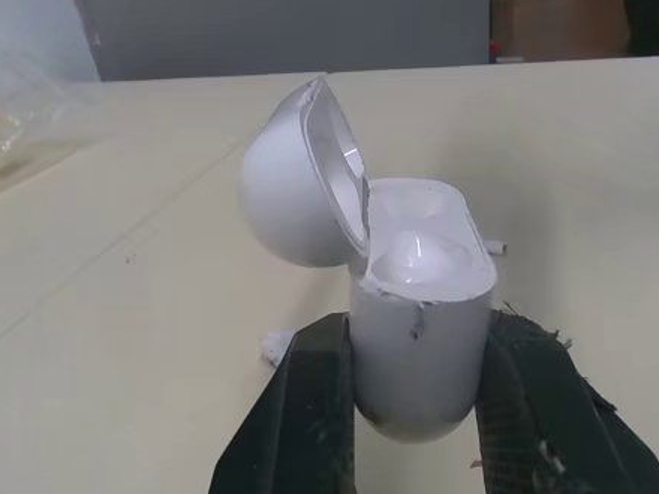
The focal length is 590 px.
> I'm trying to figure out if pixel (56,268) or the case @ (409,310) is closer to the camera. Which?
The case @ (409,310) is in front.
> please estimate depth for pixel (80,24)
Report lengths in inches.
Roughly 31.2 inches from the viewpoint.
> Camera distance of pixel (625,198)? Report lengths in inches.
About 12.0 inches from the camera.
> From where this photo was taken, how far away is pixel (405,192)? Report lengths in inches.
3.8 inches.
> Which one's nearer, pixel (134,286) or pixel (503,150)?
Pixel (134,286) is closer.
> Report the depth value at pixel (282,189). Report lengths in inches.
The depth is 3.2 inches.
